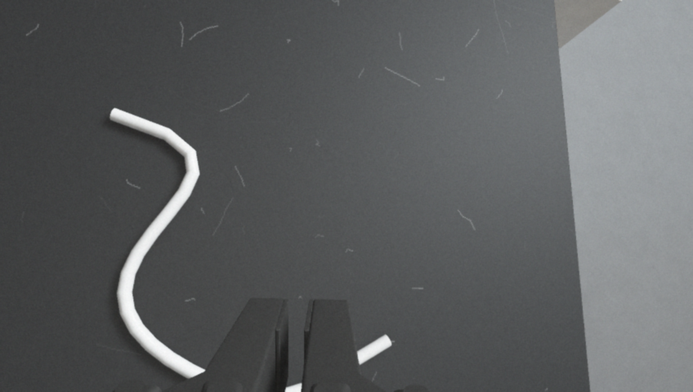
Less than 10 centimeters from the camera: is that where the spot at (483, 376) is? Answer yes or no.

no

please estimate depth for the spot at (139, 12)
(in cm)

25.6

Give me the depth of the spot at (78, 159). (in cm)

23.2

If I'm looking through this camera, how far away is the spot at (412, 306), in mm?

256

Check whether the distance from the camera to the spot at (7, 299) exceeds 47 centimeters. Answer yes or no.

no

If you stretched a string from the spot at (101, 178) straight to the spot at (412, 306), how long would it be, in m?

0.181

